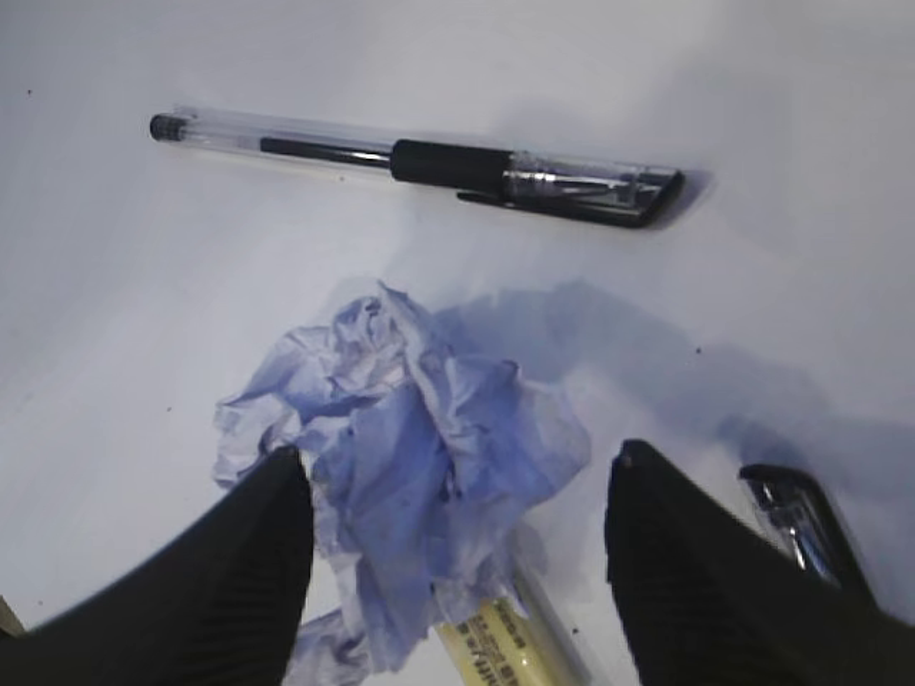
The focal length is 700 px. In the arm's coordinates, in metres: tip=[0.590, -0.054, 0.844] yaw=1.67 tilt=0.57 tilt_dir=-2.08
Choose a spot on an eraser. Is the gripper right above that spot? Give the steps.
Eraser: pixel (501, 643)
Going straight down, the gripper lands at: (472, 451)
Gap right in the image ≈ -0.005 m, ignoring height (the point only appears right of the landing spot because of the viewpoint)
Gap up in the image ≈ -0.053 m
Image right, in the arm's axes = (cos(yaw), sin(yaw)) = (cos(1.67), sin(1.67)) = (-0.099, 0.995)
Image up, in the arm's axes = (-sin(yaw), cos(yaw)) = (-0.995, -0.099)
Move = gap right × image right + gap up × image up = -0.005 × (-0.099, 0.995) + (-0.053) × (-0.995, -0.099) = (0.053, 0.000) m
Target = tip + move = (0.590, -0.054) + (0.053, 0.000) = (0.643, -0.054) m
Length of the move = √(0.053² + 0.000²) = 0.053 m
Lined up (within 0.02 m)? 0.053 ≥ 0.02, so no
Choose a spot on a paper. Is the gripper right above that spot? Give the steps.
Paper: pixel (415, 442)
Going straight down, the gripper lands at: (472, 451)
Gap right in the image ≈ -0.011 m
Gap up in the image ≈ 0.001 m
Image right, in the arm's axes = (cos(yaw), sin(yaw)) = (cos(1.67), sin(1.67)) = (-0.099, 0.995)
Image up, in the arm's axes = (-sin(yaw), cos(yaw)) = (-0.995, -0.099)
Move = gap right × image right + gap up × image up = -0.011 × (-0.099, 0.995) + 0.001 × (-0.995, -0.099) = (0.000, -0.011) m
Target = tip + move = (0.590, -0.054) + (0.000, -0.011) = (0.590, -0.065) m
Length of the move = √(0.000² + (-0.011)²) = 0.011 m
Lined up (within 0.02 m)? 0.011 < 0.02, so yes
